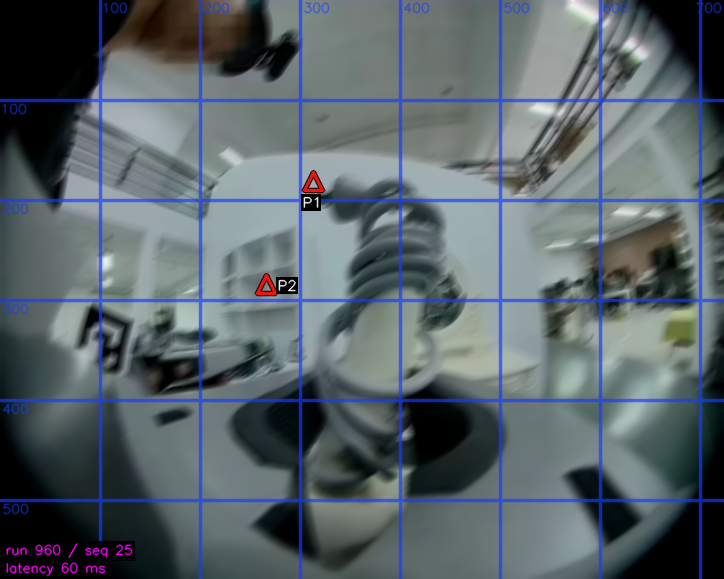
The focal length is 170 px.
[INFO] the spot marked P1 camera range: 1.58 metres
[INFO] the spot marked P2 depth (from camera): 1.58 metres
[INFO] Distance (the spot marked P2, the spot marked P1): 1.18 metres
